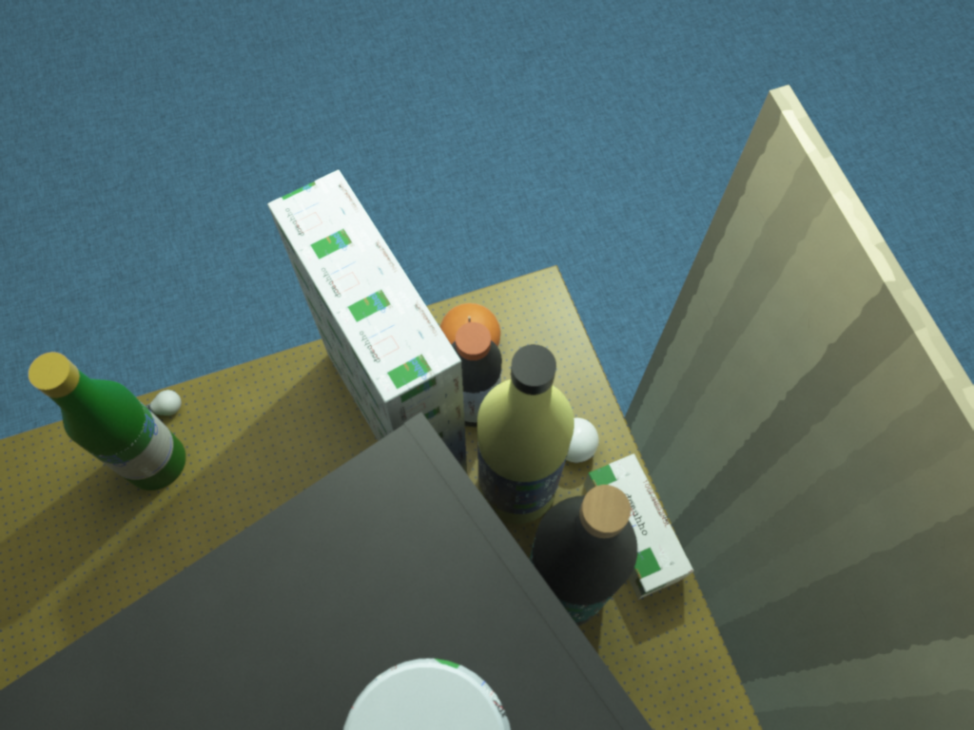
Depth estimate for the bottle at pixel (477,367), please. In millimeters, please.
approx. 764 millimetres
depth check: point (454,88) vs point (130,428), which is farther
point (454,88)
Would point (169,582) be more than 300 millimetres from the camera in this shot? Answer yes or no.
yes
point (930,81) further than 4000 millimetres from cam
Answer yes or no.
no
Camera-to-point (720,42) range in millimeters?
approx. 2031 millimetres
